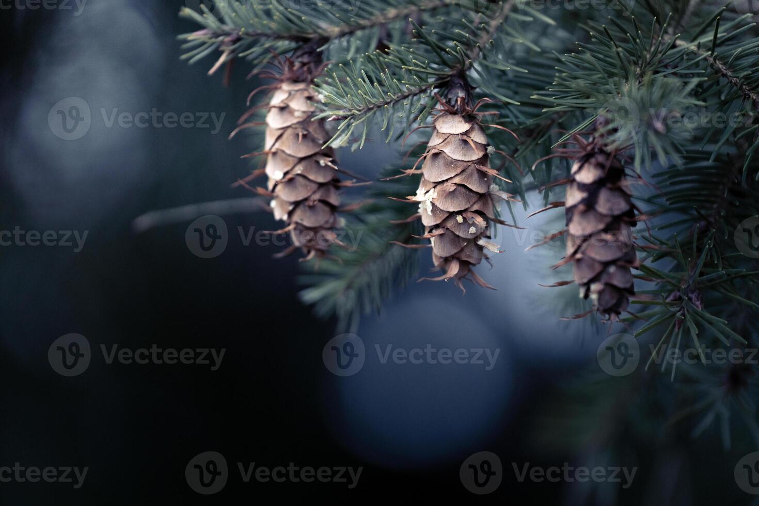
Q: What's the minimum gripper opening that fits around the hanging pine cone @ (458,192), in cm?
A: 3.7 cm.
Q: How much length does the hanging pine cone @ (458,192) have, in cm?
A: 7.3 cm.
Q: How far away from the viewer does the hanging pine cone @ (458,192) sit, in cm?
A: 22.5 cm.
